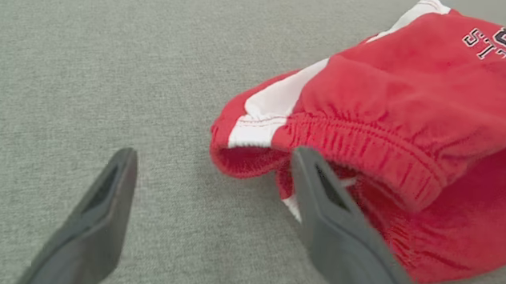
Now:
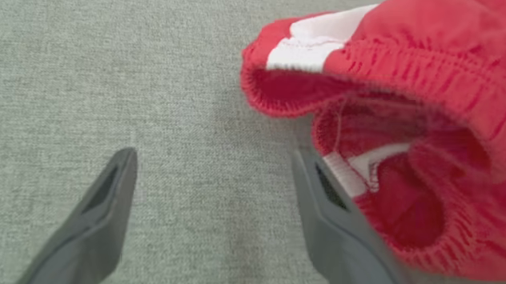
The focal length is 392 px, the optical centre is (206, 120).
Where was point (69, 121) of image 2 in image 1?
[77, 195]
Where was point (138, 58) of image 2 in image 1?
[127, 132]
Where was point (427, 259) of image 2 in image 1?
hidden
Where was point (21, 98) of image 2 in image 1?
[35, 181]
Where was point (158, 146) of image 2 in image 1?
[152, 206]
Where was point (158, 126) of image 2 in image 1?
[151, 189]
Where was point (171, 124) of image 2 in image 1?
[161, 186]
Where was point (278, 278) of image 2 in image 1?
out of view
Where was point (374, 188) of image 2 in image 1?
hidden
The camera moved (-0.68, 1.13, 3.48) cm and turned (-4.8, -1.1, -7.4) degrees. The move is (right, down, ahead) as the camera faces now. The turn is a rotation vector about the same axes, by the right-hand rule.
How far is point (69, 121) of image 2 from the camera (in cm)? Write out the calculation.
Same point in image 1: (77, 195)
Lens distortion: small
Without the rotation = (77, 195) rotated by (4.8, 1.1, 7.4) degrees = (80, 145)
Shift in y = 145 − 121 = 24 px
Pixels from centre = 145 − 120 = 25 px
Depth = (focal length × move down − pixels from centre × move ahead) / shift = (392 × 1.13 − 25 × 3.48) / 24 = (442.96 − 87) / 24 = 355.96 / 24 = 14.8 cm
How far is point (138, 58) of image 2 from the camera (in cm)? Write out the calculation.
Same point in image 1: (127, 132)
Lens distortion: small
Without the rotation = (127, 132) rotated by (4.8, 1.1, 7.4) degrees = (136, 89)
Shift in y = 89 − 58 = 31 px
Pixels from centre = 89 − 120 = -31 px
Depth = (focal length × move down − pixels from centre × move ahead) / shift = (392 × 1.13 − (-31) × 3.48) / 31 = (442.96 − (-107.88)) / 31 = 550.84 / 31 = 17.8 cm
